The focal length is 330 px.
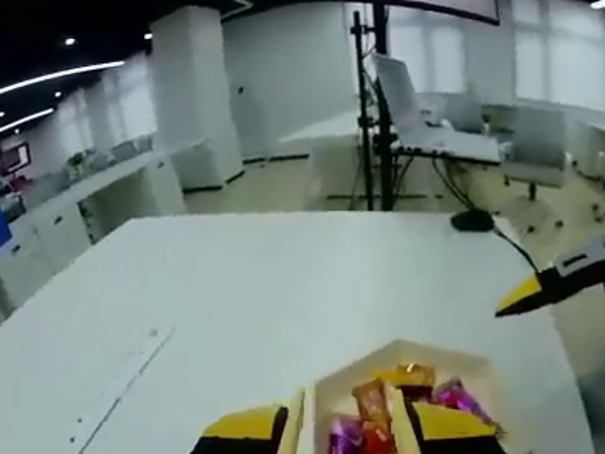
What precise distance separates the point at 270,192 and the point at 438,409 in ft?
11.726

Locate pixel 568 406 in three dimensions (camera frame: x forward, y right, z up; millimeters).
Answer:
(226, 285, -188)

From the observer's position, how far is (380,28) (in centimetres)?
79.7

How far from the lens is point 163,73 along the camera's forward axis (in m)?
3.762

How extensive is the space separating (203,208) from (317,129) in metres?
1.706

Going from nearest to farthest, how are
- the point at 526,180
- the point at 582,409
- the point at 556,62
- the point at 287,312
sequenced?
the point at 582,409 < the point at 287,312 < the point at 526,180 < the point at 556,62

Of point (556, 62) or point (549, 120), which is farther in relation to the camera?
point (556, 62)

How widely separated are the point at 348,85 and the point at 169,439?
448.9 centimetres

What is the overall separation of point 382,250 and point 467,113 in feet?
12.644

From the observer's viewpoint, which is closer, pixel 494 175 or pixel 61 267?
pixel 61 267

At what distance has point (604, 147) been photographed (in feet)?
8.149

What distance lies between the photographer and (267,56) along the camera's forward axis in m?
4.297

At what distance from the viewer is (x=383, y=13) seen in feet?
2.558

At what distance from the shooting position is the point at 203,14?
3.528 meters

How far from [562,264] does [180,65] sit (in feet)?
14.472

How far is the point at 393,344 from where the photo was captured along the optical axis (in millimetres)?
345

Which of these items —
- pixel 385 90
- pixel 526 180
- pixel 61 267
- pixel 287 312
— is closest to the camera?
pixel 287 312

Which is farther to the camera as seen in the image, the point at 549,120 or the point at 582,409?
the point at 549,120

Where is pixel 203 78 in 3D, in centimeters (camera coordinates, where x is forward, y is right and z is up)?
(372.5, -127.2, 189.4)

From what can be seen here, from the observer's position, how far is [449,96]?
11.966ft

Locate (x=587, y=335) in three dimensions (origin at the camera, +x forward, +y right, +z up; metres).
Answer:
(1.069, 1.362, -0.482)

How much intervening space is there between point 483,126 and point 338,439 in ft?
13.848

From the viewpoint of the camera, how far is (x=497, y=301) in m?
0.416
